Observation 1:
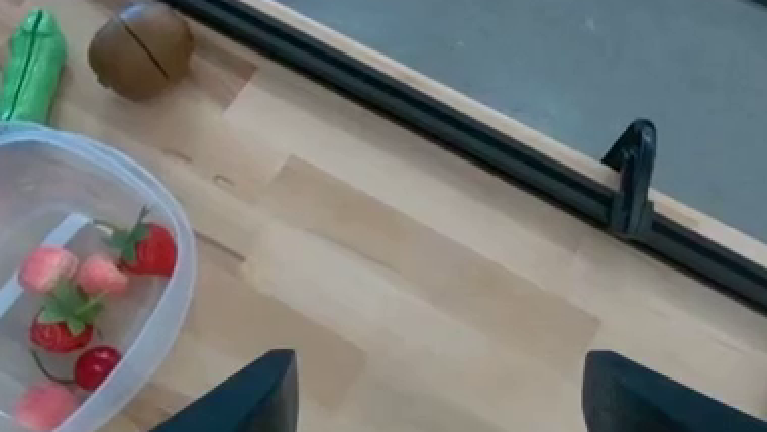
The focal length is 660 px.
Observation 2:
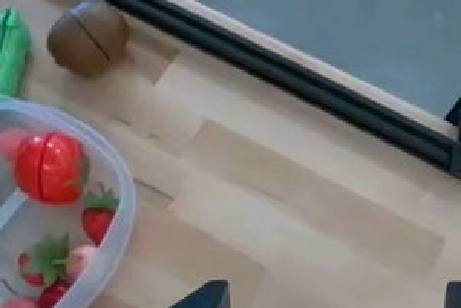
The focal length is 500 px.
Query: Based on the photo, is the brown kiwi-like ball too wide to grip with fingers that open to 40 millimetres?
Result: yep
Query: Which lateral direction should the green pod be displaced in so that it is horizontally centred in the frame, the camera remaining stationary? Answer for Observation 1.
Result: right
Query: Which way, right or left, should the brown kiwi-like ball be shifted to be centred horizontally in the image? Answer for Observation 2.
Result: right
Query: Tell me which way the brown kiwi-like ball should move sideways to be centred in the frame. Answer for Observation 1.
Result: right
